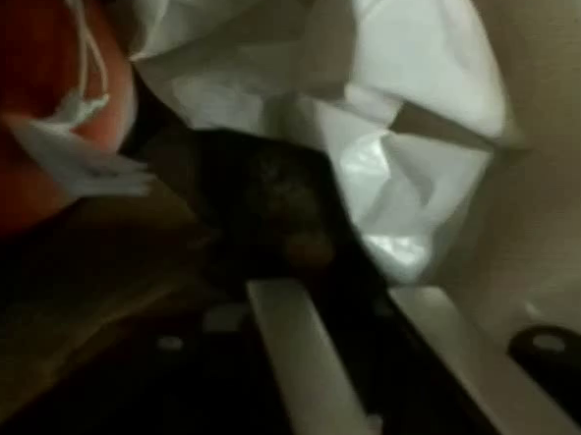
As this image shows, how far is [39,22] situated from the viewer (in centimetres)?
12.4

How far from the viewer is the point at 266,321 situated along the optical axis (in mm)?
127

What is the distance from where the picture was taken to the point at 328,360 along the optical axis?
4.33 inches

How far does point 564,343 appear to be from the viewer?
0.13 metres

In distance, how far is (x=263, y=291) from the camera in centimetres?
13.5

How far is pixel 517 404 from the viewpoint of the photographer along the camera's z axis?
104mm

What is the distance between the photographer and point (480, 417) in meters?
0.10

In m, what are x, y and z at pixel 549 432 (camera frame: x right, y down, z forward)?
(0.032, 0.027, 0.098)

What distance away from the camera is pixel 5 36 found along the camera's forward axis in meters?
0.12

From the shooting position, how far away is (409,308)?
13.6cm
